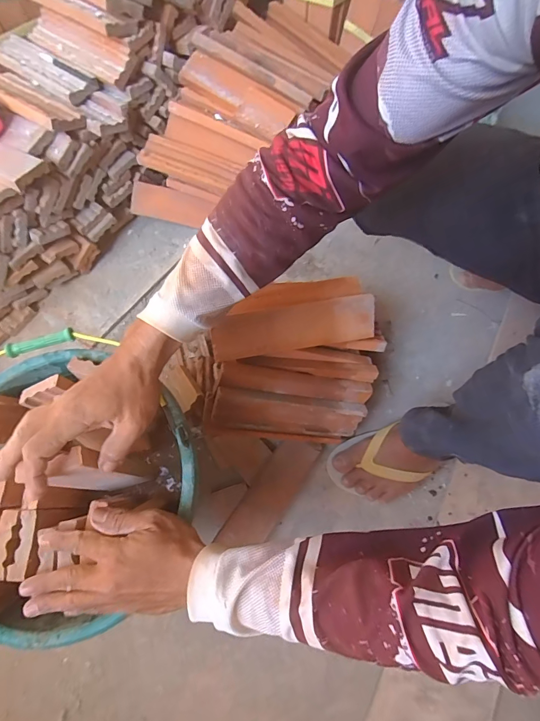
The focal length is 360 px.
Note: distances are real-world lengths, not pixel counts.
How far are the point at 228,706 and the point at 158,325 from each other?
556 mm

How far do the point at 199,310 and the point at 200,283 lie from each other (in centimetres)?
2.6

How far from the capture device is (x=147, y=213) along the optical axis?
0.728 metres

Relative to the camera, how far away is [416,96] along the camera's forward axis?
250 mm

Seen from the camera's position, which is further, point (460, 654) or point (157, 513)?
point (157, 513)

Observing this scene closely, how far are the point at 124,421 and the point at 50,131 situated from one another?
1.719ft

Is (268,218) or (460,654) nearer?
(460,654)

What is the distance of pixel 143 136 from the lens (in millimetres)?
702

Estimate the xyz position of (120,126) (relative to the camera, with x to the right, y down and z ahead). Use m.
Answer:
(-0.260, -0.407, 0.622)

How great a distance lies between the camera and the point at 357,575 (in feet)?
0.955

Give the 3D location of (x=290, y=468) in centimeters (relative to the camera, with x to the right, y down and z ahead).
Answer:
(3.3, 17.4, 57.7)

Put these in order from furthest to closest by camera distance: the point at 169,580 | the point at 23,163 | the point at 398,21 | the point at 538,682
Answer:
the point at 23,163 → the point at 169,580 → the point at 398,21 → the point at 538,682

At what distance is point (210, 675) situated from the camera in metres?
0.525

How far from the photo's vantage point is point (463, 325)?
0.698 m

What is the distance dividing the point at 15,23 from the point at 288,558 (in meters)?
0.996

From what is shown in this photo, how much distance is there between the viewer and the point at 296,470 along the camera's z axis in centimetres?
58.2

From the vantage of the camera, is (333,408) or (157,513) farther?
(333,408)

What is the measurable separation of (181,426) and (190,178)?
0.492 m

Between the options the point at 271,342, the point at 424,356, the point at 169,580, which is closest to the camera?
the point at 169,580

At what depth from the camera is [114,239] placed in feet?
2.413

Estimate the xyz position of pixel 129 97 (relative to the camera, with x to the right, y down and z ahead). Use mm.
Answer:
(-250, -466, 635)

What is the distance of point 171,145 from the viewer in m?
0.666

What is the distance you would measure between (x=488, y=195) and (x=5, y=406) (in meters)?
0.656
